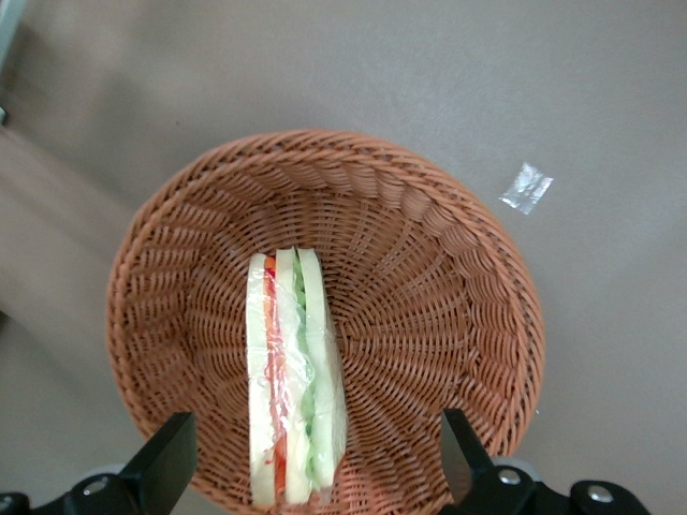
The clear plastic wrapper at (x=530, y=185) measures 0.8 inches across.
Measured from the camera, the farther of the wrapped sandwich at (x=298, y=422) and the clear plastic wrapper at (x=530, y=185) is the clear plastic wrapper.
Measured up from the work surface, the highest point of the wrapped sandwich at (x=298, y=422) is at 5.1 inches.
